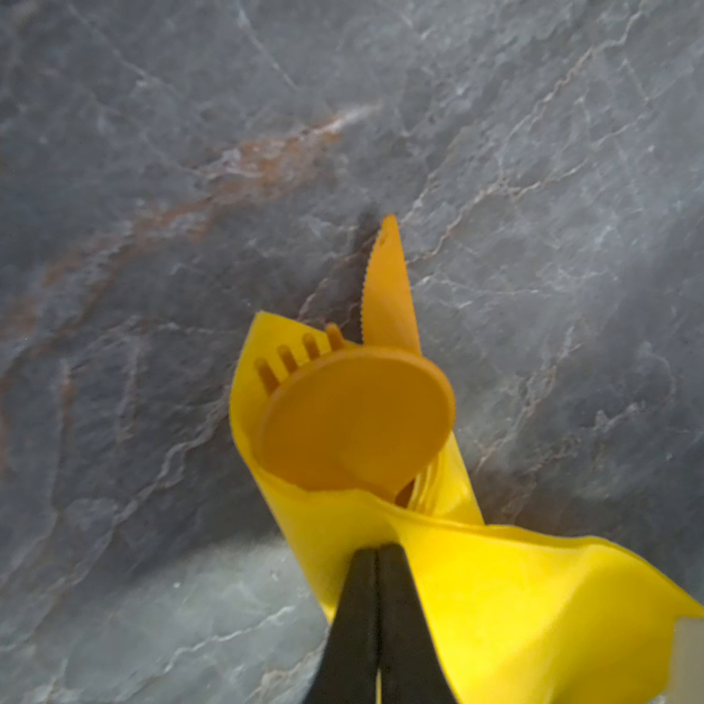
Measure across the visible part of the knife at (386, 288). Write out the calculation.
Actual size ≈ 1.1 cm
Edges: (363, 292), (409, 285)
Apparent size = √((409 − 363)² + (292 − 285)²) = 47 px
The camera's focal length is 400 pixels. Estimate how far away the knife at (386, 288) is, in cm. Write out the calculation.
Depth = focal length × actual size ÷ apparent size = 400 × 1.1 ÷ 47 = 9.4 cm
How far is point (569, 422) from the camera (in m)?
0.127
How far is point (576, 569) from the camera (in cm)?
12.6
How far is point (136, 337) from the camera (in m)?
0.083
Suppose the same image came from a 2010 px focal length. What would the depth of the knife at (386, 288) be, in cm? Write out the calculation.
Depth = focal length × actual size ÷ apparent size = 2010 × 1.1 ÷ 47 = 47.0 cm
